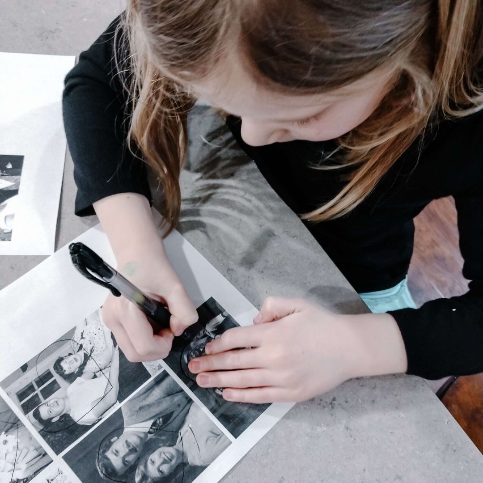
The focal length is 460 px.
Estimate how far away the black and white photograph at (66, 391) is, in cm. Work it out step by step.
Edge pixels: (27, 420), (117, 345)
True size ~ 11.1 cm
Size in the image = sqrt((117 - 27)**2 + (420 - 345)**2) = 117 px
Distance from the camera = focal length * true size / size in the image = 460 * 11.1 / 117 = 43.6 cm
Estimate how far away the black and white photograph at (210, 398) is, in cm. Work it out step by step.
Edge pixels: (189, 332), (263, 412)
True size ~ 10.7 cm
Size in the image = sqrt((263 - 189)**2 + (412 - 332)**2) = 109 px
Distance from the camera = focal length * true size / size in the image = 460 * 10.7 / 109 = 45.2 cm
